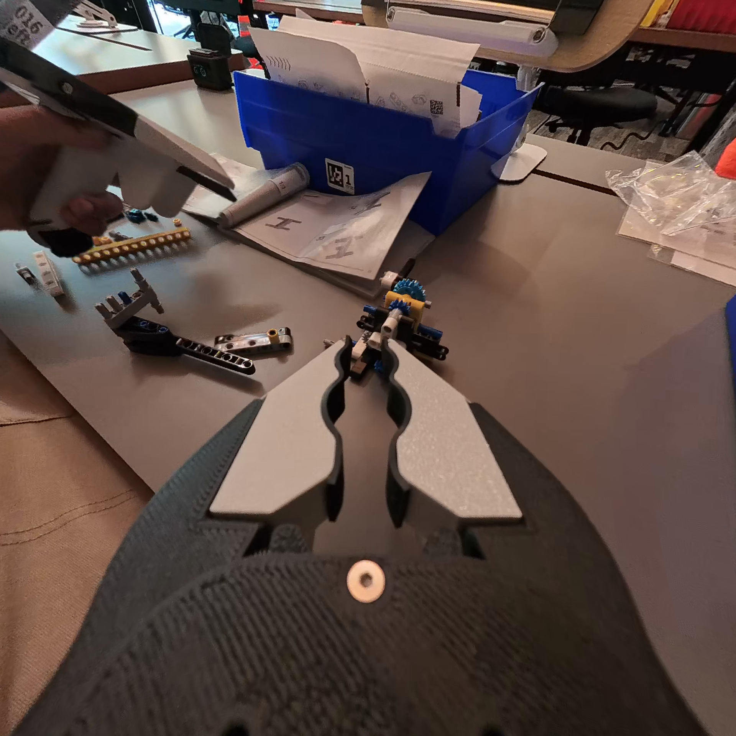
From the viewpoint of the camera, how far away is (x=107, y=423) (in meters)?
0.193

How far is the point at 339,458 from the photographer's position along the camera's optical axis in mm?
77

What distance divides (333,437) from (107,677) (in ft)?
0.176

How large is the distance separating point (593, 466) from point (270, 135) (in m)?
0.461

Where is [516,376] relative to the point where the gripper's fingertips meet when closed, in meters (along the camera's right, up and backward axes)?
(0.109, -0.020, -0.074)

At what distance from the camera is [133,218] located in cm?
33.2

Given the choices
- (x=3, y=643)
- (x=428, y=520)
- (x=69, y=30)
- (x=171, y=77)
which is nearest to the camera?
(x=428, y=520)

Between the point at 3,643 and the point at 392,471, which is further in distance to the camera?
the point at 3,643

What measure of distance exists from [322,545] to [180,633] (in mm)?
125

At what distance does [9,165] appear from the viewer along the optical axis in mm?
210

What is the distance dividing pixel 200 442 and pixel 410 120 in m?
0.303

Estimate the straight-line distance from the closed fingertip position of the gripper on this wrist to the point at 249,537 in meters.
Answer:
0.107

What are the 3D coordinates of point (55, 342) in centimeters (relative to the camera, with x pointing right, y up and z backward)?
(-23.4, 1.9, -23.1)

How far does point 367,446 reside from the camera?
0.624ft

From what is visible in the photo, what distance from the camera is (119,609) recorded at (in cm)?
5.0

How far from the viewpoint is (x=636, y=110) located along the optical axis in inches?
64.32

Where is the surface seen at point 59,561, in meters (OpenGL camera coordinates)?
(-0.157, -0.099, -0.157)

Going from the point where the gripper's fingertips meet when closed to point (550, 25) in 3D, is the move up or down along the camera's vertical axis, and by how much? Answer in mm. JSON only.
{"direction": "up", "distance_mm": 325}

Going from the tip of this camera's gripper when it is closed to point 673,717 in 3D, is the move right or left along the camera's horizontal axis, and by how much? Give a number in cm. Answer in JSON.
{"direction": "right", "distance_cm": 4.0}

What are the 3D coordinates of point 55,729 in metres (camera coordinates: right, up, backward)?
(-0.040, -0.046, -0.039)

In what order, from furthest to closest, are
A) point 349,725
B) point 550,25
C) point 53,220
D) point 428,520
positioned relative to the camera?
point 550,25, point 53,220, point 428,520, point 349,725

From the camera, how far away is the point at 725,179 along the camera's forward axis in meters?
0.409

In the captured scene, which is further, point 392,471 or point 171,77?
point 171,77

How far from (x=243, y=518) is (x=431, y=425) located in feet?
0.166

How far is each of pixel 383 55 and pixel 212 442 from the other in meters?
0.331

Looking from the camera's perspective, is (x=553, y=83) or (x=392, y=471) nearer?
(x=392, y=471)

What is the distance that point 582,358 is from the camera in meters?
0.239
